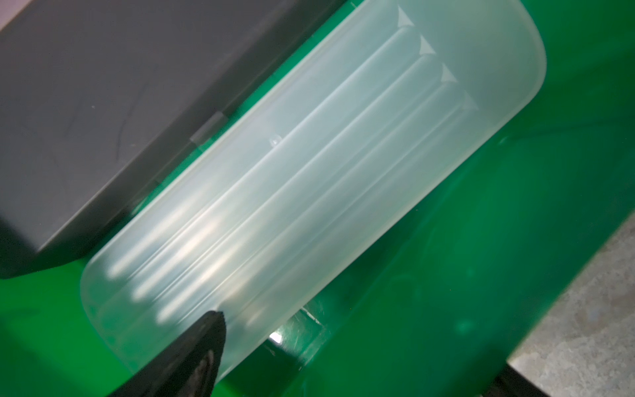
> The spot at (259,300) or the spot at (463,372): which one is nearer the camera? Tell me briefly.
The spot at (463,372), it seems.
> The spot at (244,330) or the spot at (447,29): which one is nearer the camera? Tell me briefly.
The spot at (447,29), it seems.
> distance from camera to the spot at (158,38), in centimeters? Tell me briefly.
It's about 9.7 cm away.
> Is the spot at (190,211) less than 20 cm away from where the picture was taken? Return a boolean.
true
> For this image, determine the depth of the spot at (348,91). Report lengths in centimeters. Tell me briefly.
The camera is 10.9 cm from the spot at (348,91).
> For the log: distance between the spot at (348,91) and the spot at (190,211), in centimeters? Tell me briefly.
The distance is about 9.7 cm.
